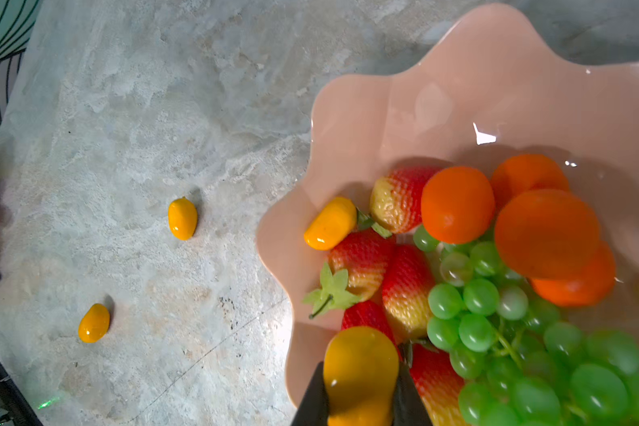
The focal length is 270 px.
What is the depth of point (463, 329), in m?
0.150
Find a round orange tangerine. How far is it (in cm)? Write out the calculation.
Position in the image: (457, 196)
Opposite edges: (421, 205), (494, 205)
Size in the image = 494 − 421 = 73 px
Physical size ≈ 3.9 cm
Distance = focal length × physical size ÷ size in the image = 270 × 3.9 ÷ 73 = 14.4 cm
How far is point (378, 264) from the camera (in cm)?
18.2
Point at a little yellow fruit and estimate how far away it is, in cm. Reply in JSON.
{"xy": [183, 215], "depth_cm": 26.2}
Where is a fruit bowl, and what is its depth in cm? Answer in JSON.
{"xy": [629, 124], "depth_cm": 13.5}
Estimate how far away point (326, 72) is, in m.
0.241
